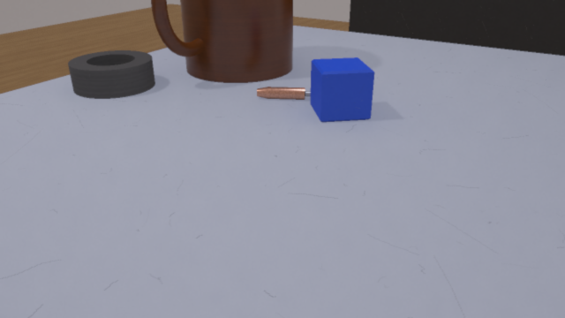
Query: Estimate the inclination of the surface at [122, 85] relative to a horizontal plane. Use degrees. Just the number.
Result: 90
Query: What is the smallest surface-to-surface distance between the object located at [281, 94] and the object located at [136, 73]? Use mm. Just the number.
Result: 78
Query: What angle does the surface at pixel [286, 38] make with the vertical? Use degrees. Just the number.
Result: 0
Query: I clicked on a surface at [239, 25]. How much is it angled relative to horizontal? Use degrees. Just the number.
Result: 90
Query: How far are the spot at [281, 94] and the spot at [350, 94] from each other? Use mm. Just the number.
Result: 55
